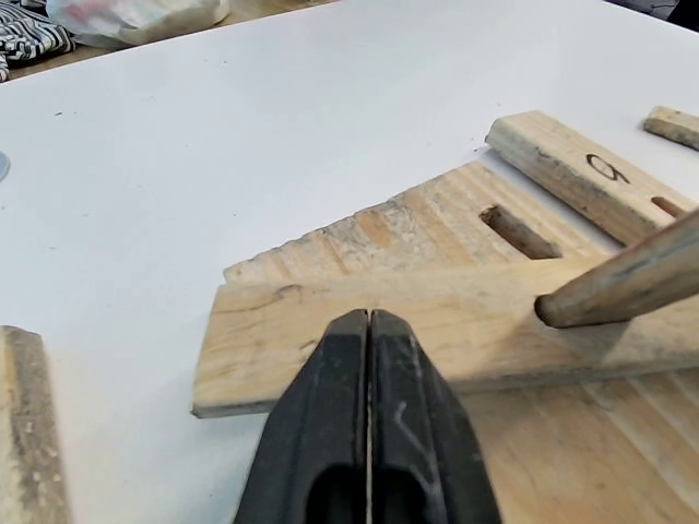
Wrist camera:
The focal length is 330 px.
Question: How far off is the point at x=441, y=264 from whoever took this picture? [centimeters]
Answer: 13 cm

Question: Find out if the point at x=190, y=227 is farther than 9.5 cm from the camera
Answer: yes

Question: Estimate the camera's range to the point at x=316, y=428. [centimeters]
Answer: 6 cm

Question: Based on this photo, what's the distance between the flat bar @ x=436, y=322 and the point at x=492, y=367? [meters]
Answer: 0.02 m

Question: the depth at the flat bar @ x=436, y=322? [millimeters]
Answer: 103 mm

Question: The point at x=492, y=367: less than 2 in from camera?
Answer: no

